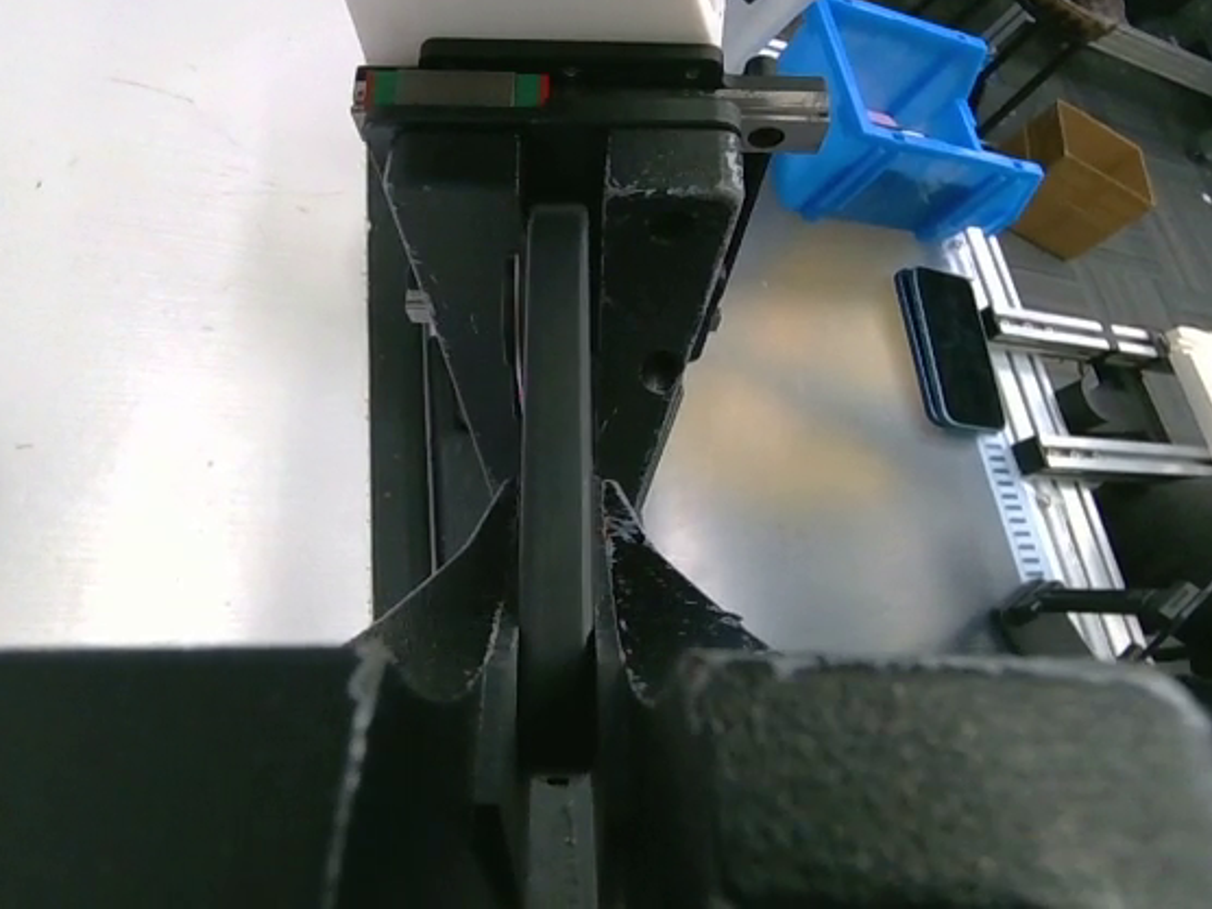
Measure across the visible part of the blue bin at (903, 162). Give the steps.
Real size ≈ 17.8 cm
Opposite edges: (891, 226), (927, 22)
Size in the image = √((927 − 891)² + (226 − 22)²) = 207 px
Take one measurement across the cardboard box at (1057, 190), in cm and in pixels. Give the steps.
Real size ≈ 42.2 cm
Opposite edges: (1012, 226), (1124, 139)
Size in the image = √((1124 − 1012)² + (226 − 139)²) = 142 px
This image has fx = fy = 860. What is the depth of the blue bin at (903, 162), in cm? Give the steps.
Depth = focal length × real size / size in the image = 860 × 17.8 / 207 = 74.0 cm
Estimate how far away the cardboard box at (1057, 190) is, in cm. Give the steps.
Depth = focal length × real size / size in the image = 860 × 42.2 / 142 = 255.6 cm
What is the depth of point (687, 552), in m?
0.541
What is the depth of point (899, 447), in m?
0.670
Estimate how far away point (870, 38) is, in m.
0.745
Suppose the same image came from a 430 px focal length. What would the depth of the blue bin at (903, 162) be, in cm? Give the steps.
Depth = focal length × real size / size in the image = 430 × 17.8 / 207 = 37.0 cm
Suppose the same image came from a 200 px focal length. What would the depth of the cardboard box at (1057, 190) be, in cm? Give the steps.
Depth = focal length × real size / size in the image = 200 × 42.2 / 142 = 59.4 cm
